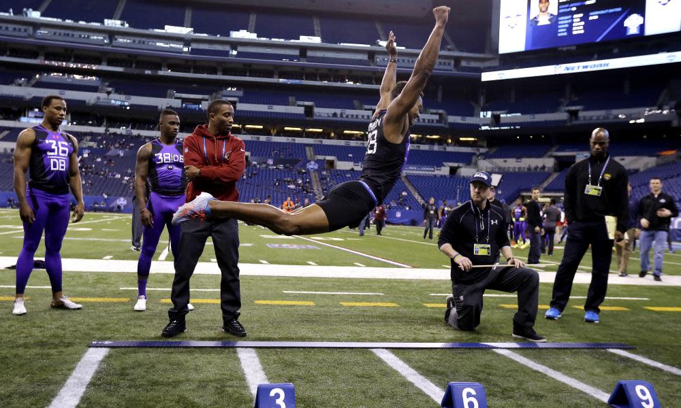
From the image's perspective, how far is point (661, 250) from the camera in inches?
413

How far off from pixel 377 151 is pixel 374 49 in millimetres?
60037

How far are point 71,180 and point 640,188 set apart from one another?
41499 mm

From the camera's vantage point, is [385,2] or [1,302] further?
[385,2]

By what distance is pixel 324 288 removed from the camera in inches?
299

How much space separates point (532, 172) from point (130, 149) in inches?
1678

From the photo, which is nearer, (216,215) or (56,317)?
(216,215)

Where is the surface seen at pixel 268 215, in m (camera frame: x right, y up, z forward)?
(-0.57, -0.09, 3.96)

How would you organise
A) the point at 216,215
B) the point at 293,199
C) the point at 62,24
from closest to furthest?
the point at 216,215 → the point at 293,199 → the point at 62,24

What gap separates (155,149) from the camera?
560 cm

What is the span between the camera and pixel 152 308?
18.5 feet

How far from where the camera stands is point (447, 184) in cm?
5100

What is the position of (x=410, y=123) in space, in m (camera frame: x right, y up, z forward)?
(0.62, 0.72, 4.46)

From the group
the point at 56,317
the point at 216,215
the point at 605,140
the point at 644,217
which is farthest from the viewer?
the point at 644,217

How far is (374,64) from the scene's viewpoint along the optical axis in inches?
2426

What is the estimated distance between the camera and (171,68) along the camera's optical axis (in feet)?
204

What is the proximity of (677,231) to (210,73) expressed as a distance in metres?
52.9

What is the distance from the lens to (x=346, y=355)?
4.02 m

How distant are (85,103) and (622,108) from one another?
5740 cm

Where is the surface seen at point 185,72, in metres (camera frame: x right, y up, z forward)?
(-19.03, 16.19, 61.59)

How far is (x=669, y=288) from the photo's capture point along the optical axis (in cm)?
917

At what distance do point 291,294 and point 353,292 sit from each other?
0.98 meters

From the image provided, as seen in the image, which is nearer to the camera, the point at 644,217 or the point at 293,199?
the point at 644,217
